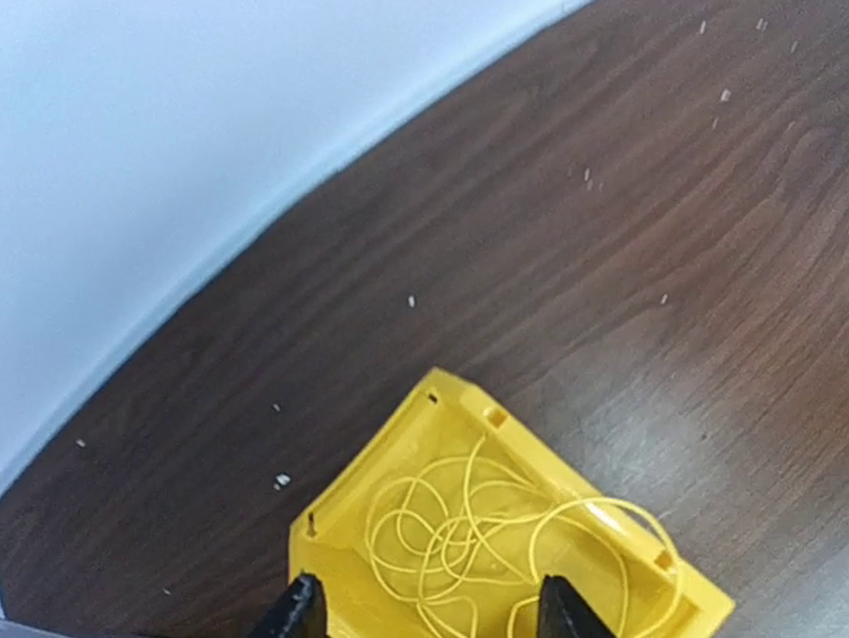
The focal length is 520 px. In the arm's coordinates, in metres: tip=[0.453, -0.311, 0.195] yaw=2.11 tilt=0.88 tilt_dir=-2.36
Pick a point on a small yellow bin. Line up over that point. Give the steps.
Small yellow bin: pixel (448, 431)
Where the gripper would land: (525, 568)
Gap right in the image ≈ -0.037 m
Gap up in the image ≈ 0.075 m
Image right, in the arm's axes = (cos(yaw), sin(yaw)) = (cos(2.11), sin(2.11)) = (-0.513, 0.858)
Image up, in the arm's axes = (-sin(yaw), cos(yaw)) = (-0.858, -0.513)
Move = gap right * image right + gap up * image up = -0.037 * (-0.513, 0.858) + 0.075 * (-0.858, -0.513) = (-0.045, -0.070) m
Goal = tip + move = (0.453, -0.311) + (-0.045, -0.070) = (0.408, -0.381) m
Distance to move = sqrt((-0.045)^2 + (-0.070)^2) = 0.083 m
Lined up before moving (within 0.02 m)? 0.083 >= 0.02, so no
